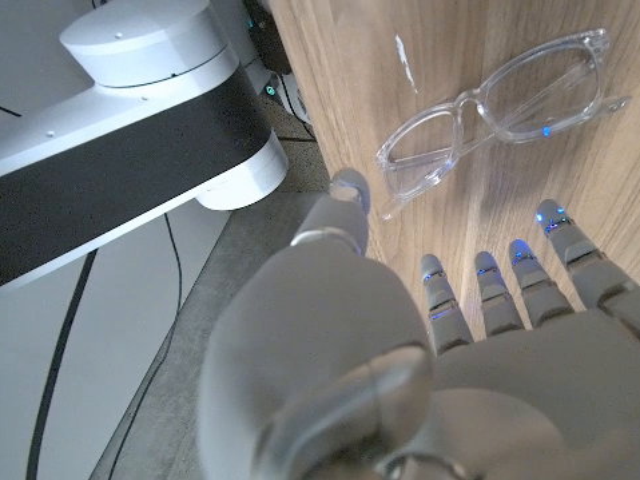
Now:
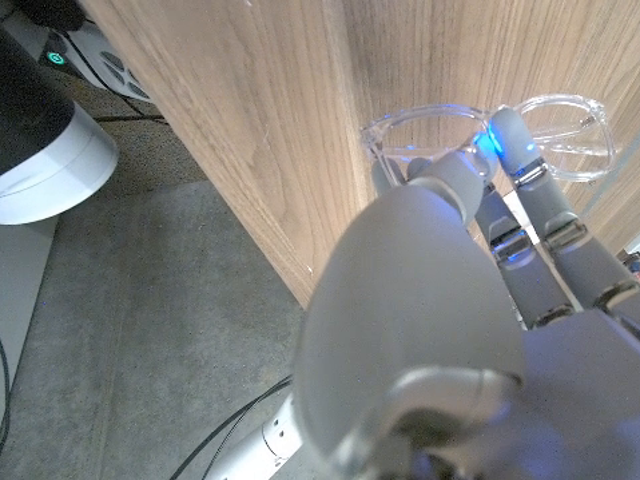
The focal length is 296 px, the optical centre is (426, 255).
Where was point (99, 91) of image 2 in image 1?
[289, 117]
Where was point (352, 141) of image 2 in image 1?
[472, 209]
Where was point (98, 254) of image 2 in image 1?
[253, 232]
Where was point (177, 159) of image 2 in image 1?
[323, 172]
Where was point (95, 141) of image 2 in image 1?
[276, 159]
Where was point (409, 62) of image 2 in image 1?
[551, 149]
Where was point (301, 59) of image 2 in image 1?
[446, 137]
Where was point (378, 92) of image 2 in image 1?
[511, 172]
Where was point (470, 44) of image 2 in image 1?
[626, 140]
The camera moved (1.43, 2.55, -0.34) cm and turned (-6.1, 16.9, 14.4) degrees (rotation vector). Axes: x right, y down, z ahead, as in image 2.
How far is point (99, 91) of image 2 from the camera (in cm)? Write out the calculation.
In image 1: (289, 117)
Lens distortion: small, but non-square pixels can throw off triangulation
Depth by eye ≈ 80.2 cm
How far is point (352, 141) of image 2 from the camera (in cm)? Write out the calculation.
In image 1: (472, 209)
Lens distortion: small, but non-square pixels can throw off triangulation
Depth by eye ≈ 24.0 cm
